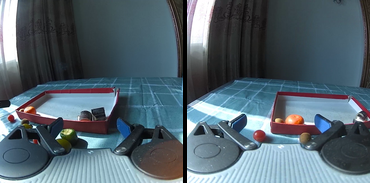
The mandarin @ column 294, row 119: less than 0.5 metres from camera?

yes

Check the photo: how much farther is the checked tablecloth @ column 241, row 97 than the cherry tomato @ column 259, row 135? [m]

about 0.203 metres

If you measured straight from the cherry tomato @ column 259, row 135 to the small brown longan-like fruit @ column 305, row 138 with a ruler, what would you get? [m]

about 0.093 metres

